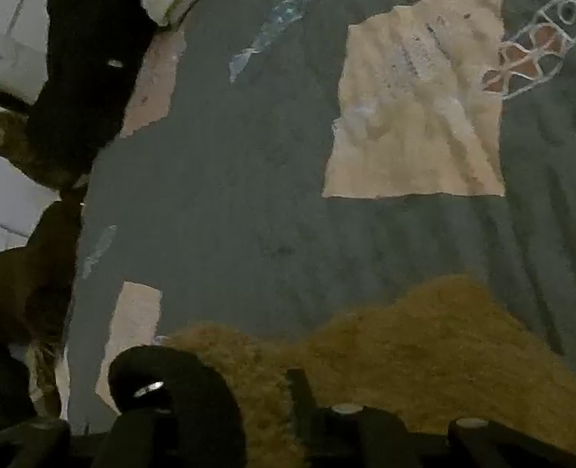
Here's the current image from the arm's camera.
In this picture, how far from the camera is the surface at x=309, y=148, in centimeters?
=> 52.3 centimeters
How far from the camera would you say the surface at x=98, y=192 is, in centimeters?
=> 113.1 centimeters
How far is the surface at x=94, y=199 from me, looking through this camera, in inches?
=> 45.2 inches
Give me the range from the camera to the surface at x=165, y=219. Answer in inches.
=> 30.5 inches
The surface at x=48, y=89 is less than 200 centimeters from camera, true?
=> Yep
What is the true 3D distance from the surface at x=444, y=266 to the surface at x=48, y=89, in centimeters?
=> 111.7 centimeters
